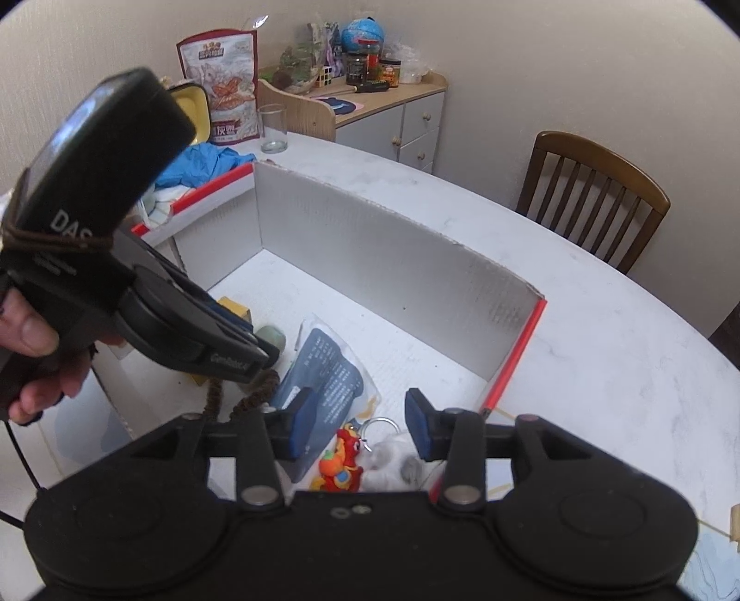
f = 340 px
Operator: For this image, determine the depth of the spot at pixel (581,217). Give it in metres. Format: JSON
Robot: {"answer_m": 0.900}
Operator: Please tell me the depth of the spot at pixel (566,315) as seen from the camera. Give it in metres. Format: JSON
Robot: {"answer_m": 0.337}
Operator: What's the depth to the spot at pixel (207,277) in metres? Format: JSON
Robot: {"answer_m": 0.318}
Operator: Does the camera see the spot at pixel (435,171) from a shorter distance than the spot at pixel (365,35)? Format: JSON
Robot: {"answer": false}
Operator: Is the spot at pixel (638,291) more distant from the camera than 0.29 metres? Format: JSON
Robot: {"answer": true}
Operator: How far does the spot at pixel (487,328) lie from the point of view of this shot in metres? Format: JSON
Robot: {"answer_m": 0.243}
